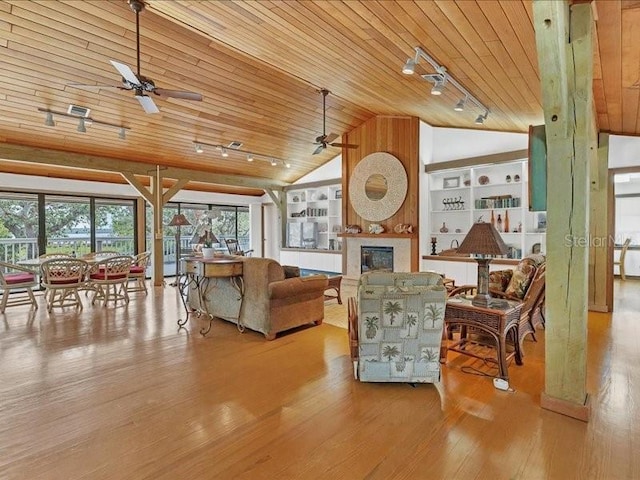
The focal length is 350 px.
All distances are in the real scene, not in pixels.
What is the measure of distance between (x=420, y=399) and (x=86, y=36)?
4949 millimetres

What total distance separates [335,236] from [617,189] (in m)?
7.48

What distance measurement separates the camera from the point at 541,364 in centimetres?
340

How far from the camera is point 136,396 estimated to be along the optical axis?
2.77 meters

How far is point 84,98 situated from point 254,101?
2.46m

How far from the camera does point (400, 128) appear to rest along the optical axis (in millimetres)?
6980

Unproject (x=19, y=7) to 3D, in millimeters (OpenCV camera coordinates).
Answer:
(-2901, -2245, 3418)

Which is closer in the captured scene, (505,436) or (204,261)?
(505,436)

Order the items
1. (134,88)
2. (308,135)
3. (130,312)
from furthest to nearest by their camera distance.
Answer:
(308,135) → (130,312) → (134,88)

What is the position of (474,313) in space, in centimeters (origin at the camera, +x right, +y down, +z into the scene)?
(139, 66, 319)

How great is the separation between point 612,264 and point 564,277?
4.06m

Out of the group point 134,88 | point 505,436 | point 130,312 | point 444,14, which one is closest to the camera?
point 505,436

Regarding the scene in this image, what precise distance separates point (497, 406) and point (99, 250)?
29.0ft

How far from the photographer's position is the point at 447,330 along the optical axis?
151 inches

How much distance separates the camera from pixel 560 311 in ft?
8.01

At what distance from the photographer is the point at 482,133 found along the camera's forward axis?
6.55 m

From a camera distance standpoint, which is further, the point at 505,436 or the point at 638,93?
the point at 638,93

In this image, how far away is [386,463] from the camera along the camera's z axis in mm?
1973

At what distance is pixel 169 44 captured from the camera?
13.9 feet

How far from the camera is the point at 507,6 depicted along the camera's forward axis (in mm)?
2582

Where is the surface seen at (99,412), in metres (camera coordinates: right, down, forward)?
(-1.58, 1.23, 2.53)

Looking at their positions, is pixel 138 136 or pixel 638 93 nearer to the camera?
pixel 638 93

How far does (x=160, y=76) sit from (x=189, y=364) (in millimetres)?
3803
